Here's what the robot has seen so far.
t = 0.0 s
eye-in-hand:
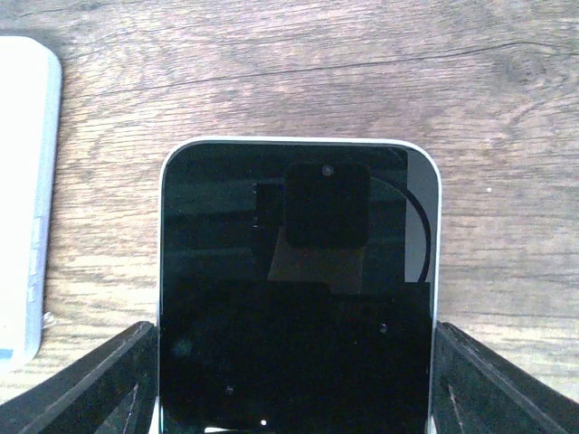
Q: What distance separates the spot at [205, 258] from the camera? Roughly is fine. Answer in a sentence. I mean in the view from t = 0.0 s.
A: It's about 9 cm away.
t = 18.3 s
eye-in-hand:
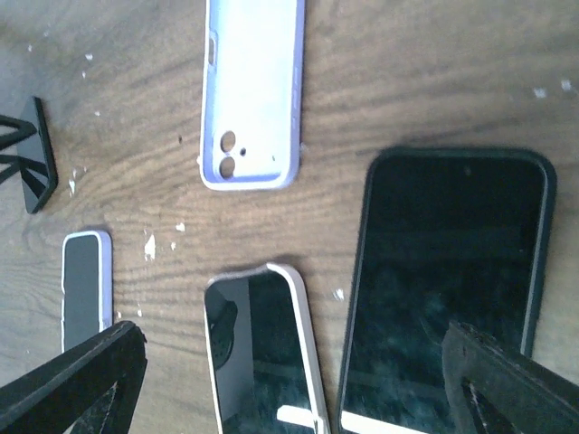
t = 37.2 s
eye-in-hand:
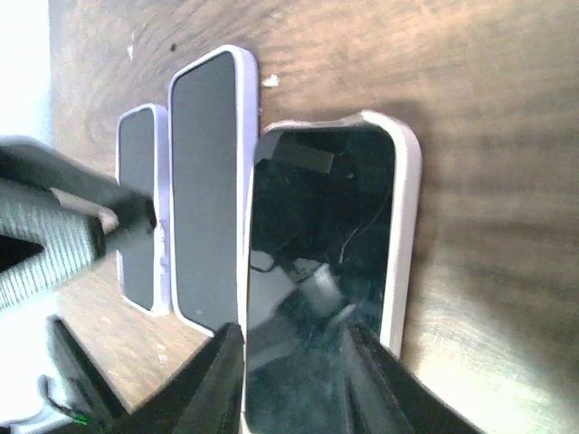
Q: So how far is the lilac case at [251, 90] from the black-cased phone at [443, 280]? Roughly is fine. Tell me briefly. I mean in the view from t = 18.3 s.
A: About 16 cm, straight-line.
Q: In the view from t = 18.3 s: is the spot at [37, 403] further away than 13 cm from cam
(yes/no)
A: No
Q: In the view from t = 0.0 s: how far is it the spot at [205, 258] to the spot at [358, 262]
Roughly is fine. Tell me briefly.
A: roughly 4 cm
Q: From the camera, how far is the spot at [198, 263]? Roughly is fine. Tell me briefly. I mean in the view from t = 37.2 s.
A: 20 cm from the camera.
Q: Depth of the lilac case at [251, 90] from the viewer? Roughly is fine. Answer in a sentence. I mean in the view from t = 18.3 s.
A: The lilac case at [251, 90] sits about 23 cm away.
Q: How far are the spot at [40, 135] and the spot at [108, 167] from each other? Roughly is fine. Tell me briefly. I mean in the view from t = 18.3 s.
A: Roughly 16 cm.
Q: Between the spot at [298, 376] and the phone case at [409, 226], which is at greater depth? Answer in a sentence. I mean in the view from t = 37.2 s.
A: The spot at [298, 376] is further.
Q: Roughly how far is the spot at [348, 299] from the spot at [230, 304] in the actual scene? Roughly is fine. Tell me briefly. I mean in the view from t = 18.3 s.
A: Straight line: 8 cm.
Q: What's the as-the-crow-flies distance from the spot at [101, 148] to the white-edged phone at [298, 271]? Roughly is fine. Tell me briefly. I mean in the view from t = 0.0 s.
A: Just about 12 cm.
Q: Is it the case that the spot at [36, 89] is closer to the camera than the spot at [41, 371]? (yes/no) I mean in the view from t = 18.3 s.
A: No
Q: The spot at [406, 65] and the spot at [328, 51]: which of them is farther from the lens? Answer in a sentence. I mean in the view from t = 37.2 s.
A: I'd go with the spot at [328, 51].
